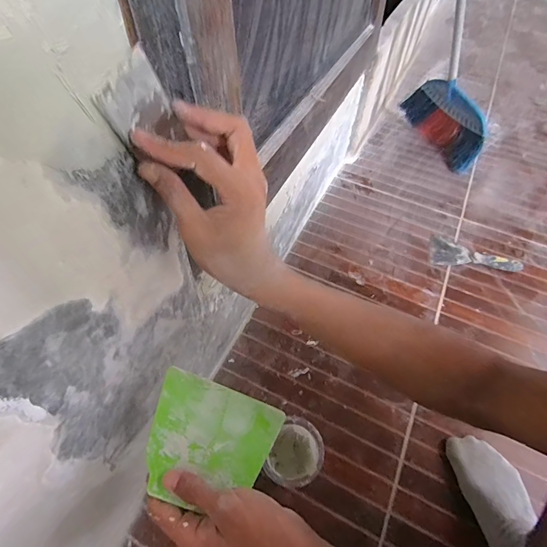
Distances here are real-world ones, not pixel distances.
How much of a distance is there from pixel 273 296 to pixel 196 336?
23.4 centimetres

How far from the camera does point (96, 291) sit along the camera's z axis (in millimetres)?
267

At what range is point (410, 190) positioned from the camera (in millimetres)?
997

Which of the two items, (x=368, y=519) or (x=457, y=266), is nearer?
(x=368, y=519)

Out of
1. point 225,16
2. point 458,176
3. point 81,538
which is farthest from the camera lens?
point 458,176

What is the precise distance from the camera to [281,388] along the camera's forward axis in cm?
64.1

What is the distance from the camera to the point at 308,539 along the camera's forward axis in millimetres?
283

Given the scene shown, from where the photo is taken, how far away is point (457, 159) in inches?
40.92

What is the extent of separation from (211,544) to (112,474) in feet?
0.69

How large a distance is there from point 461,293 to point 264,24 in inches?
26.77

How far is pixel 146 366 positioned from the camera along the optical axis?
15.39 inches

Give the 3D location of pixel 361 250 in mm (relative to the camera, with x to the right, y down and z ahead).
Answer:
(215, -56, 857)

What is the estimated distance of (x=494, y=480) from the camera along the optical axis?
54.3cm

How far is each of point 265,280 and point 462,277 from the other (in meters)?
0.69

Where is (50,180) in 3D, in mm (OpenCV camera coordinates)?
(-125, -52, 196)

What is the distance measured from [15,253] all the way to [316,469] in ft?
1.48

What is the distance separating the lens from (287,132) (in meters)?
0.48

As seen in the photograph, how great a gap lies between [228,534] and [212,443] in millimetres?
73

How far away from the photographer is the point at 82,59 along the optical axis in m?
0.19

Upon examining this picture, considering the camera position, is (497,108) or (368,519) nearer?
(368,519)

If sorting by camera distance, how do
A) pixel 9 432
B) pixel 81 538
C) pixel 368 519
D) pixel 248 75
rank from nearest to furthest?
pixel 9 432 < pixel 248 75 < pixel 81 538 < pixel 368 519

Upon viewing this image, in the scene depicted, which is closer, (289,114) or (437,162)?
(289,114)

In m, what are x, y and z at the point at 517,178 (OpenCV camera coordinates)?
(0.753, -0.294, 1.080)
